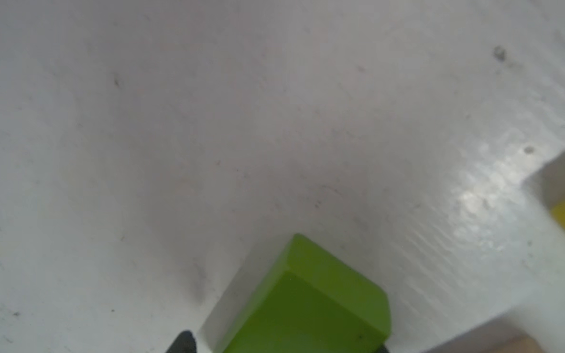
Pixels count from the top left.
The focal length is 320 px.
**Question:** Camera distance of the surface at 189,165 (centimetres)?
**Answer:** 8.5 centimetres

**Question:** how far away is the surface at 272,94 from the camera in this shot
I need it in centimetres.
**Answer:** 7.3 centimetres

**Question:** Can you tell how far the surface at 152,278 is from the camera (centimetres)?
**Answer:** 10.5 centimetres

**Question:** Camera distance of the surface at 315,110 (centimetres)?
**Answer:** 7.3 centimetres

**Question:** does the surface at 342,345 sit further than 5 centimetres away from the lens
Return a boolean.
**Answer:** true

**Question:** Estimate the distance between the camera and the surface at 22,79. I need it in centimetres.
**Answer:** 8.1 centimetres

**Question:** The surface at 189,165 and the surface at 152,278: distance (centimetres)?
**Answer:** 4.4 centimetres

